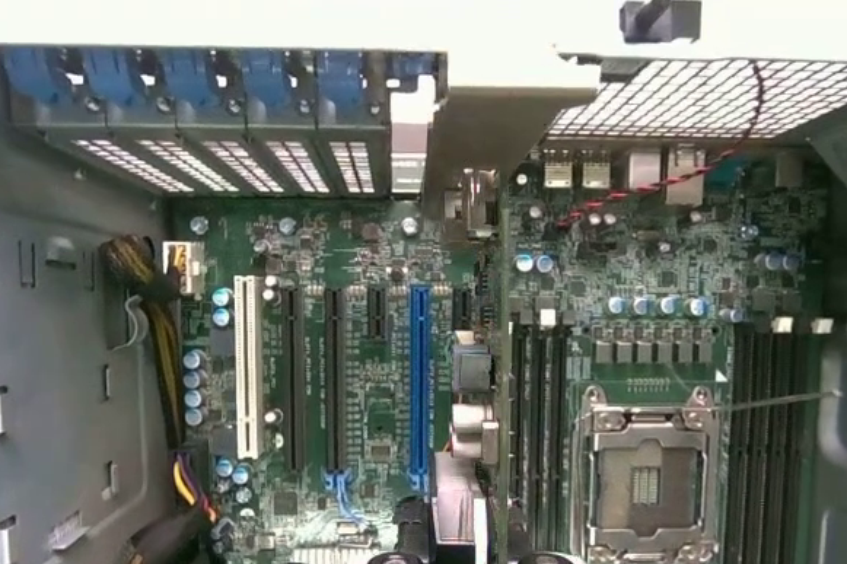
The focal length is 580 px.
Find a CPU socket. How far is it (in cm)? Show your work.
Position in the image: (646, 491)
Edge pixels: (579, 479), (718, 481)
Size in pixels = √((718 - 579)² + (481 - 479)²) = 139 px
Real size ≈ 7.3 cm
Distance = focal length · real size / size in pixels = 580 · 7.3 / 139 = 30.5 cm
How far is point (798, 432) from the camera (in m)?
0.292
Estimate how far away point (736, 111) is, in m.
0.206
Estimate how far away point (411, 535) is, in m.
0.129
